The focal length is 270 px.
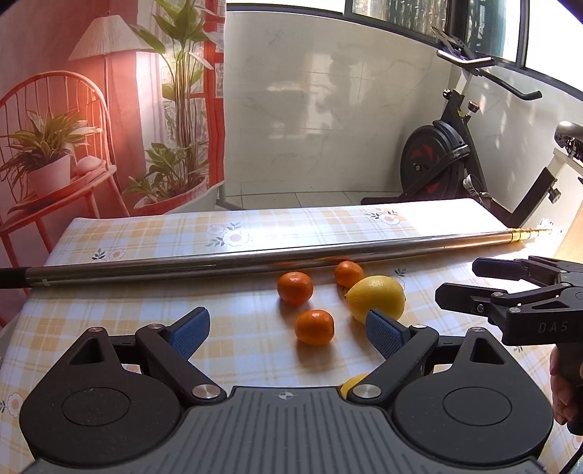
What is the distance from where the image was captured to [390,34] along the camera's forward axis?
1011 millimetres

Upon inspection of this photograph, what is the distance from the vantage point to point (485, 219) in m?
0.501

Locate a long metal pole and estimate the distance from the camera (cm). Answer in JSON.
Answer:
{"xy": [254, 260], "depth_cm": 32.0}

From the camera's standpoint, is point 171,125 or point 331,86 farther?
point 331,86

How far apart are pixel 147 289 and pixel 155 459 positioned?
298mm

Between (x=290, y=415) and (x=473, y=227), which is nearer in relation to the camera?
(x=290, y=415)

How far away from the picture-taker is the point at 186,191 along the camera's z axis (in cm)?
98.9

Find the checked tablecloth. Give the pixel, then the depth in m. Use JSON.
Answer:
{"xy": [109, 320], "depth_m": 0.252}

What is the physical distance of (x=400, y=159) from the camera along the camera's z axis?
1.383m

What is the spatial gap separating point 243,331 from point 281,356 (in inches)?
1.87

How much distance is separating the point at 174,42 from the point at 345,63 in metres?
0.839

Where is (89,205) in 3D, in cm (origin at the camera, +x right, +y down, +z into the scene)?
(-59.1, -12.1, 65.3)

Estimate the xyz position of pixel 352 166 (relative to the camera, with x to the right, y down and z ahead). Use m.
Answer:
(0.379, -0.457, 1.484)

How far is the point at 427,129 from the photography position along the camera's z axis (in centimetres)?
112.9

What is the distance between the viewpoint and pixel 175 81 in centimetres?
73.5

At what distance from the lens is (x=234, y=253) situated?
0.318 metres

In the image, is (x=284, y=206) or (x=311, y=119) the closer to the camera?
(x=311, y=119)

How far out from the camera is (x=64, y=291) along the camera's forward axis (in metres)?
0.270

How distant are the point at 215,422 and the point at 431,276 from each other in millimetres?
370
